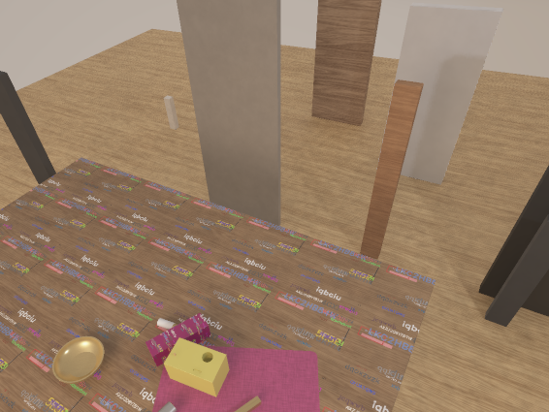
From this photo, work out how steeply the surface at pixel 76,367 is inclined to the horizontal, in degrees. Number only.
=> 0
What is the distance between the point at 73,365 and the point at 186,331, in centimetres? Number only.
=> 30.5
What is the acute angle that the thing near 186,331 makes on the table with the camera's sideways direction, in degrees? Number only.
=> 36
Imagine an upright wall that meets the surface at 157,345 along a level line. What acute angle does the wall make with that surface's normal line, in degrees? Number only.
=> 0
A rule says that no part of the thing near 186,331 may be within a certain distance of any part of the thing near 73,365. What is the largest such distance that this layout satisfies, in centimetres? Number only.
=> 10.8
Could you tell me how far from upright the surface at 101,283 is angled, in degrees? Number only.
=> 90
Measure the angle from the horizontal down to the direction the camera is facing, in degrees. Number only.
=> 40
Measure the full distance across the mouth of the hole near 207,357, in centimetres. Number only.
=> 2.6
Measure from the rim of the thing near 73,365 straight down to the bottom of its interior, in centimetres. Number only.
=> 2.9
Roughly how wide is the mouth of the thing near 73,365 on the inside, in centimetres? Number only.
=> 12.0
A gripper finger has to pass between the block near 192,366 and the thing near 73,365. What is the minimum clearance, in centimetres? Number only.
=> 17.3
